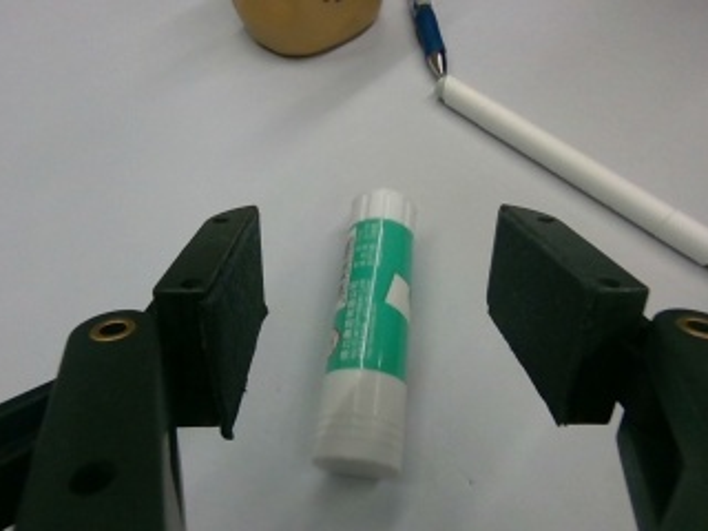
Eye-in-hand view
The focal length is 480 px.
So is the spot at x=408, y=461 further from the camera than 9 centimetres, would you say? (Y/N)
Y
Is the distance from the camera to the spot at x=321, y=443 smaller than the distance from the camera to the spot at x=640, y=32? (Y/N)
Y
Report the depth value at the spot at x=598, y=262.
approximately 8.3 centimetres
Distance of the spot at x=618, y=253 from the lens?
approximately 19.2 centimetres
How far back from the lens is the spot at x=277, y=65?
approximately 26.2 centimetres
